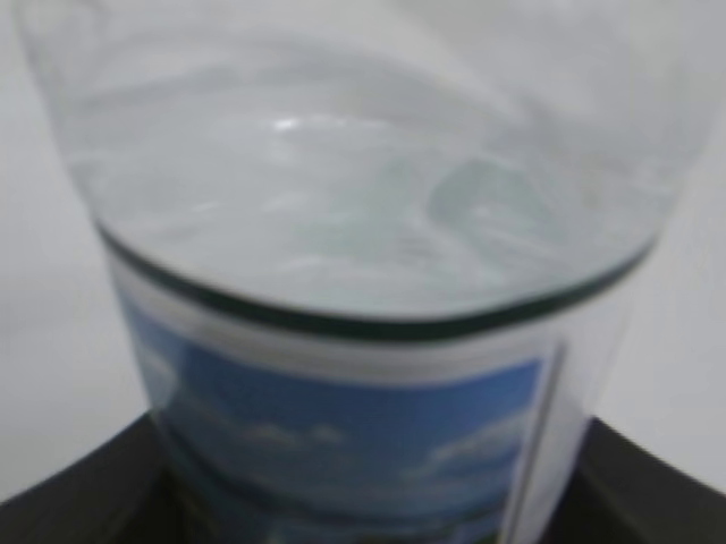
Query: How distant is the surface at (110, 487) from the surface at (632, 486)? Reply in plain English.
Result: 64 millimetres or so.
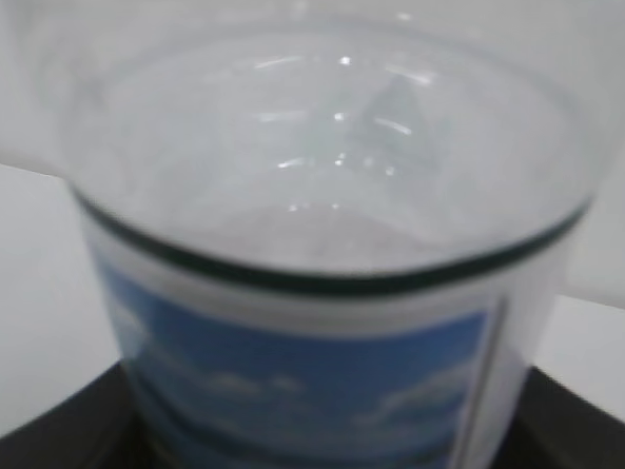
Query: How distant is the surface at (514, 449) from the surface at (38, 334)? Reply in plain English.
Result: 363 millimetres or so.
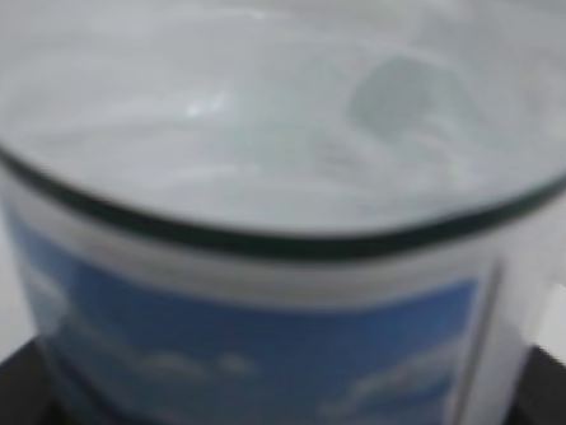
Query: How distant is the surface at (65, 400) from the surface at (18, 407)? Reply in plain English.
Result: 6 millimetres or so.
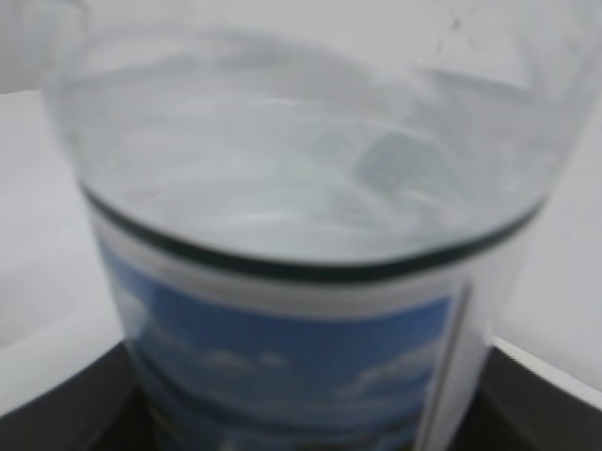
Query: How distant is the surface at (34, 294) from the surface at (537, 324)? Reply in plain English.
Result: 429 millimetres or so.
